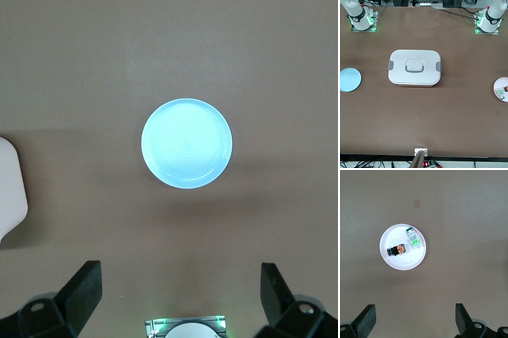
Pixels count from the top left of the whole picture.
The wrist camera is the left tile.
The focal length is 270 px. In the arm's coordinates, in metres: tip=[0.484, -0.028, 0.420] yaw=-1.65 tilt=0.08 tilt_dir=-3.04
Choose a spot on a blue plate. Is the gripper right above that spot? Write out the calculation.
Blue plate: at (187, 143)
Going straight down, the gripper lands at: (191, 159)
Error right in the picture ≈ -0.008 m
Error up in the picture ≈ 0.035 m
Picture right, in the arm's axes = (cos(yaw), sin(yaw)) = (cos(-1.65), sin(-1.65)) = (-0.079, -0.997)
Picture up, in the arm's axes = (-sin(yaw), cos(yaw)) = (0.997, -0.079)
Move = error right · picture right + error up · picture up = -0.008 · (-0.079, -0.997) + 0.035 · (0.997, -0.079) = (0.036, 0.005) m
Goal = tip + move = (0.484, -0.028) + (0.036, 0.005) = (0.520, -0.023) m
Distance to move = √(0.036² + 0.005²) = 0.036 m
Lined up (within 0.02 m)? 0.036 ≥ 0.02, so no
